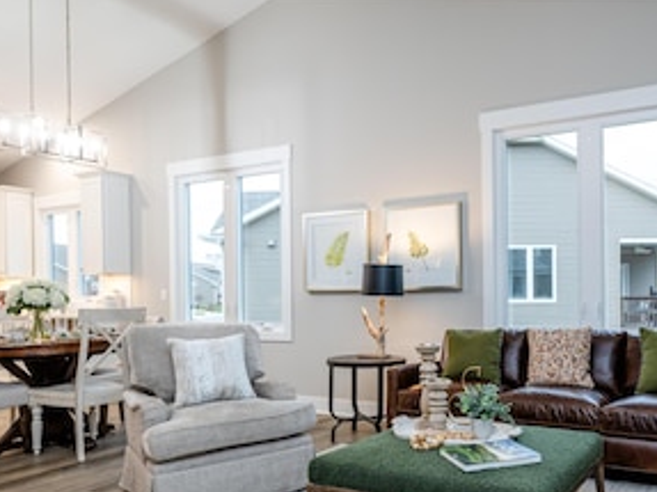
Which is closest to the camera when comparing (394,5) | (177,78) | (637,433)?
(637,433)

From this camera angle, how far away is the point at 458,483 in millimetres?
2266

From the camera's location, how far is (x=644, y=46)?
4471mm

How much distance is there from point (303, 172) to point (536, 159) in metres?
2.25

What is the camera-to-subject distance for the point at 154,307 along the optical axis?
741 centimetres

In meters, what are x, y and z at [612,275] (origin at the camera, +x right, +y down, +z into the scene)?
(2.13, 0.22, 4.57)

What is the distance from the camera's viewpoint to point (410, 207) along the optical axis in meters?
5.54

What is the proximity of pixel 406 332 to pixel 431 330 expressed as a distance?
25cm

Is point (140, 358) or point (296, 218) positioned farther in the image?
point (296, 218)

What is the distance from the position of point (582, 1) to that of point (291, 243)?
327 centimetres

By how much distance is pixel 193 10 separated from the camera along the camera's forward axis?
662 centimetres

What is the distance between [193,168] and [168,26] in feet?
4.49

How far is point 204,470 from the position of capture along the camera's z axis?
3.32 m

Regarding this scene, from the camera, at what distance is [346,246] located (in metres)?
5.90

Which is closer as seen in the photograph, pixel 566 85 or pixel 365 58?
pixel 566 85

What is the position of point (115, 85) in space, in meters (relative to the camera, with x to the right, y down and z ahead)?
(-2.21, -1.69, 7.57)

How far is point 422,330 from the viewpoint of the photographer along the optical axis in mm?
5444

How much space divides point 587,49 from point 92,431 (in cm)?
466

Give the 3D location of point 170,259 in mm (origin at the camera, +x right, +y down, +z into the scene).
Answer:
(-1626, 174, 7272)

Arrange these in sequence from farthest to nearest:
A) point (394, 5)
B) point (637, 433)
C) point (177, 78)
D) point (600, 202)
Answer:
point (177, 78) > point (394, 5) > point (600, 202) > point (637, 433)

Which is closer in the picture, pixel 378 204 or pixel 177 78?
pixel 378 204

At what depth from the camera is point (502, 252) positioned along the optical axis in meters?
5.03

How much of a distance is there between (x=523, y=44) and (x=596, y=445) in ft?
11.2
